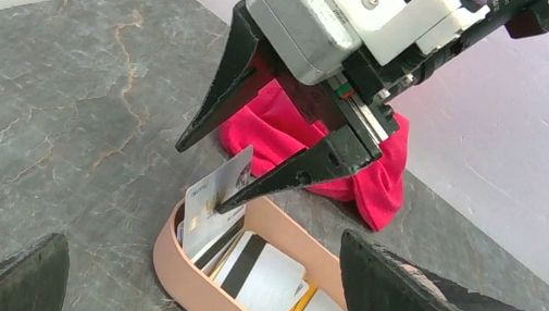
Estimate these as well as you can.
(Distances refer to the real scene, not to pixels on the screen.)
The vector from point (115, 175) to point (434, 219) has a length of 388 millimeters.
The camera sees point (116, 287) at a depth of 285 millimeters.
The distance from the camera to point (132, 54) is 471 millimeters.
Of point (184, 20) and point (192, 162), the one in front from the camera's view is point (192, 162).
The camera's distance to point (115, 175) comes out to 350 millimeters.
